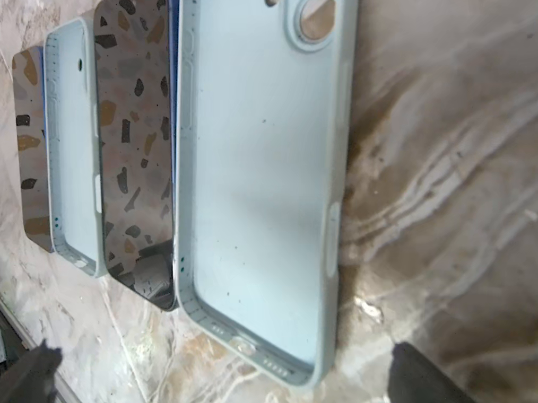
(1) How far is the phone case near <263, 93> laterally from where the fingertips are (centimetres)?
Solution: right: 1.7
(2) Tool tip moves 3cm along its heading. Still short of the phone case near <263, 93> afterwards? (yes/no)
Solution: Yes.
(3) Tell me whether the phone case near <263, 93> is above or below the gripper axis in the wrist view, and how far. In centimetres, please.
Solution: up: 4.8
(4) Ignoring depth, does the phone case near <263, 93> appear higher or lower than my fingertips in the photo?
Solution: Higher.
